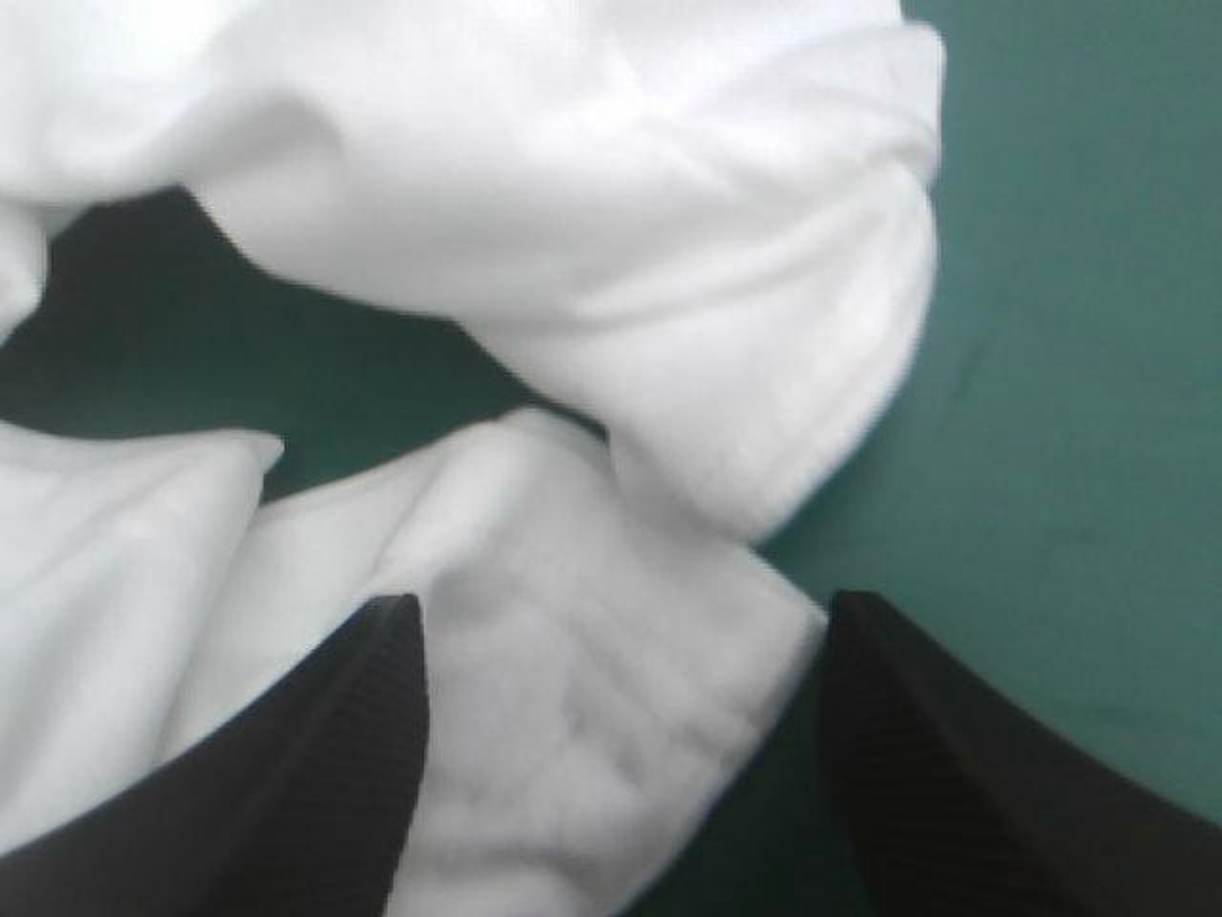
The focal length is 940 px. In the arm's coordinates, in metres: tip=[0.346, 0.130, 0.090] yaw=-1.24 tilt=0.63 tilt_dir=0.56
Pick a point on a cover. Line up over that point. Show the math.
Cover: pixel (411, 220)
Where the gripper would land: (622, 662)
Offset right in the picture ~ -0.020 m
Offset up in the picture ~ 0.047 m
Picture right, in the arm's axes = (cos(yaw), sin(yaw)) = (cos(-1.24), sin(-1.24)) = (0.325, -0.946)
Picture up, in the arm's axes = (-sin(yaw), cos(yaw)) = (0.946, 0.325)
Move = offset right * picture right + offset up * picture up = -0.020 * (0.325, -0.946) + 0.047 * (0.946, 0.325) = (0.038, 0.034) m
Goal = tip + move = (0.346, 0.130) + (0.038, 0.034) = (0.384, 0.164) m
Length of the move = sqrt(0.038**2 + 0.034**2) = 0.051 m
Already lined up (within 0.02 m)? 0.051 >= 0.02, so no
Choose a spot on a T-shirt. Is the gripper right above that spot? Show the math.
T-shirt: pixel (571, 190)
Where the gripper would land: (622, 662)
Offset right in the picture ~ -0.002 m
Offset up in the picture ~ 0.050 m
Picture right, in the arm's axes = (cos(yaw), sin(yaw)) = (cos(-1.24), sin(-1.24)) = (0.325, -0.946)
Picture up, in the arm's axes = (-sin(yaw), cos(yaw)) = (0.946, 0.325)
Move = offset right * picture right + offset up * picture up = -0.002 * (0.325, -0.946) + 0.050 * (0.946, 0.325) = (0.047, 0.018) m
Goal = tip + move = (0.346, 0.130) + (0.047, 0.018) = (0.393, 0.148) m
Length of the move = sqrt(0.047**2 + 0.018**2) = 0.050 m
Lined up (within 0.02 m)? 0.050 >= 0.02, so no
